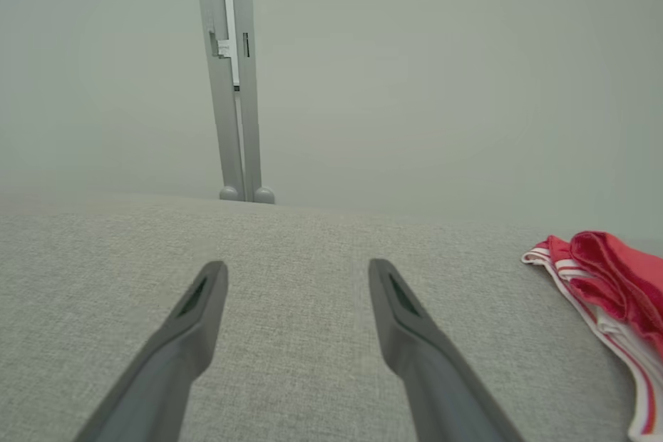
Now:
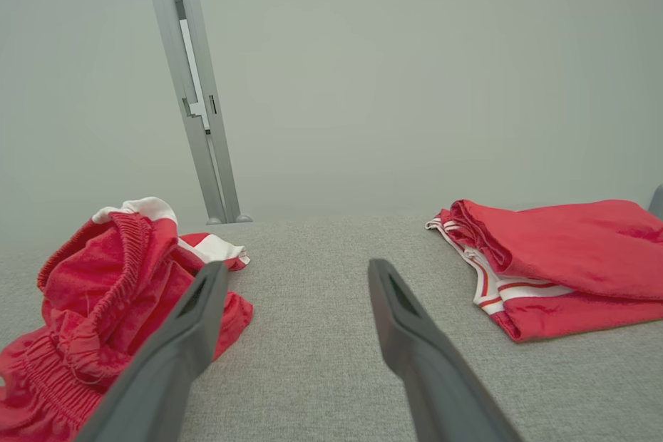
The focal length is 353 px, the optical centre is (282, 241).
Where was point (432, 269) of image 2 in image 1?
[543, 343]
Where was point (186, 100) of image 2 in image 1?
[214, 34]
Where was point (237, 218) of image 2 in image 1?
[257, 192]
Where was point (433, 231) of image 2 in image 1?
[535, 269]
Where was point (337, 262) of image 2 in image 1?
hidden
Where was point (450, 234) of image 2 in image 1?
[571, 283]
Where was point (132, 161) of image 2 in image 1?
[142, 105]
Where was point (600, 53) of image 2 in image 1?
out of view
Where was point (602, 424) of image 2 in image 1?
out of view
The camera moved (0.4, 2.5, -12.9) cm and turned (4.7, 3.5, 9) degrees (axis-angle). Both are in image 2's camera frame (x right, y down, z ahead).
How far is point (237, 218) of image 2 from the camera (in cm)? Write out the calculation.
In image 1: (257, 192)
Lens distortion: small
Corrected for the turn = (257, 192) rotated by (-4.7, -3.5, -9) degrees = (230, 227)
Disparity in y = 227 - 218 = 9 px, too small to triangulate
Depth ~ 81.8 cm
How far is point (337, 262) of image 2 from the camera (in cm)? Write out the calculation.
In image 1: hidden, so can't triangulate
Depth ~ 35.0 cm
